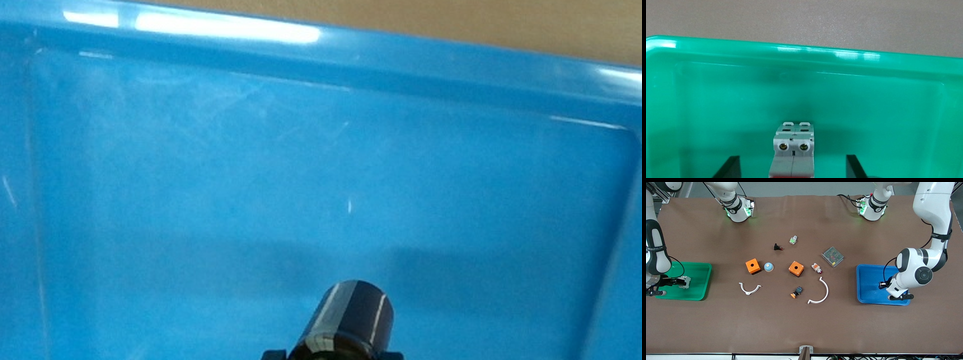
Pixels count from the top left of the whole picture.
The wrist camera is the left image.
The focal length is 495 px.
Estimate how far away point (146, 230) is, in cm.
24.3
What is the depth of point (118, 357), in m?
0.27
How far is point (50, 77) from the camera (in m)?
0.22
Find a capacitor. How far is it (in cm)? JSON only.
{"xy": [339, 348], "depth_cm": 14.4}
